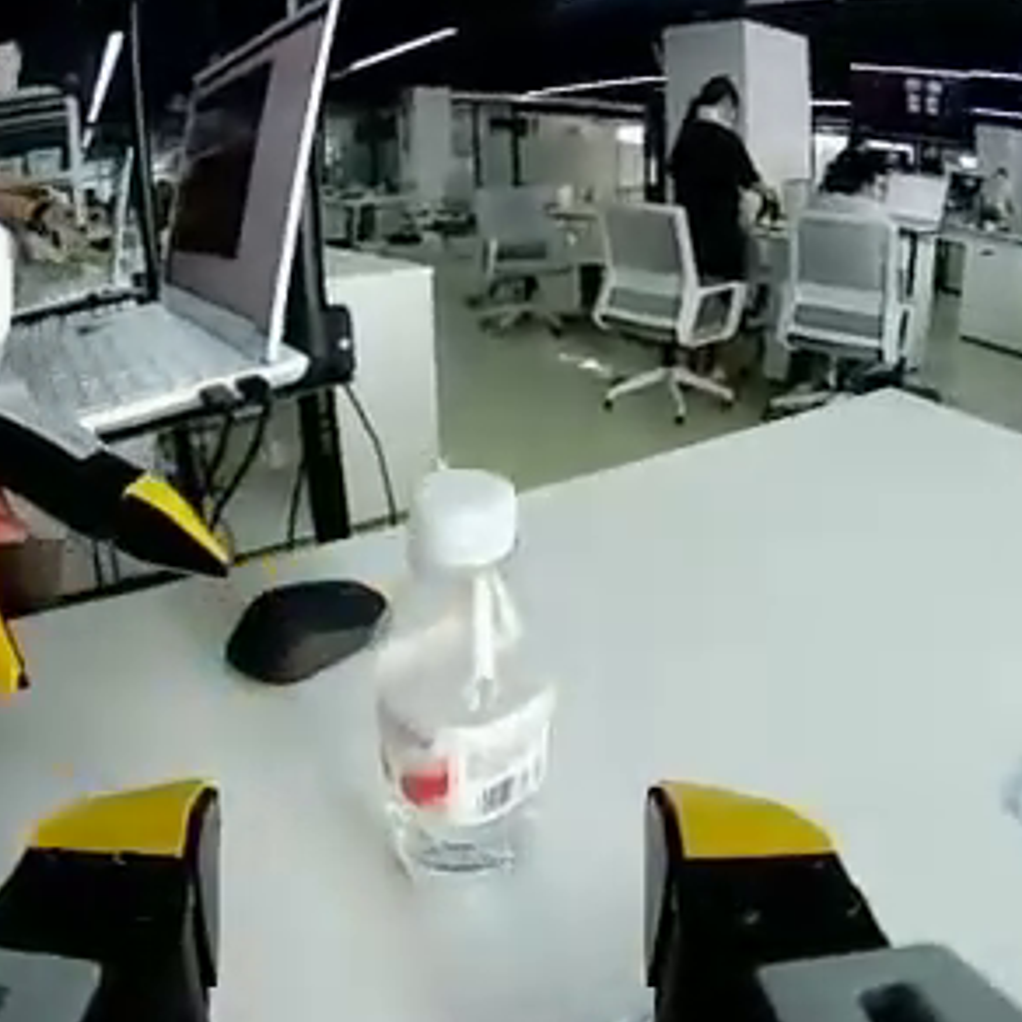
The span of the bottle located at (467, 715) from edge to edge is 2 inches.
The table located at (939, 589) is at a depth of 17 inches.
Measured in 3D, the distance from the bottle located at (467, 715) to the black mouse located at (306, 635) is 8 inches.
Of the black mouse located at (306, 635) and the bottle located at (467, 715), nearest the camera position is the bottle.
The laptop located at (215, 222) appears at a camera distance of 22 inches.
